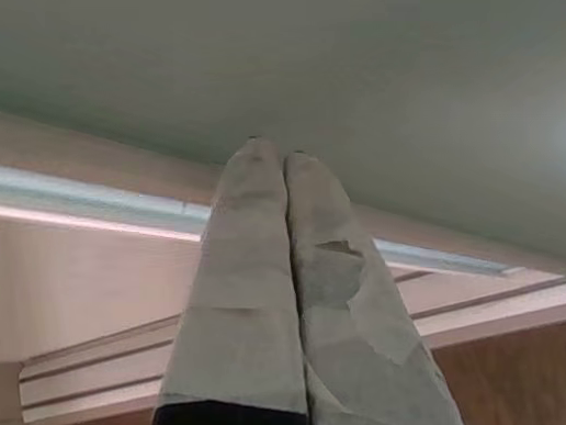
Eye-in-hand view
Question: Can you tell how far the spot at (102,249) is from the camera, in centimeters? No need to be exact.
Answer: approximately 103 cm

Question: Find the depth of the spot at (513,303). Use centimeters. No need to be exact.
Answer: approximately 72 cm

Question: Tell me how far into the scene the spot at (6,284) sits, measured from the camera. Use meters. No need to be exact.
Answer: approximately 1.12 m

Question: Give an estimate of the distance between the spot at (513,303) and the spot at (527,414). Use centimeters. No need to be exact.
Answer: approximately 13 cm

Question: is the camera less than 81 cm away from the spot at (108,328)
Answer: nope

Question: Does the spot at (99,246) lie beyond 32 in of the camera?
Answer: yep

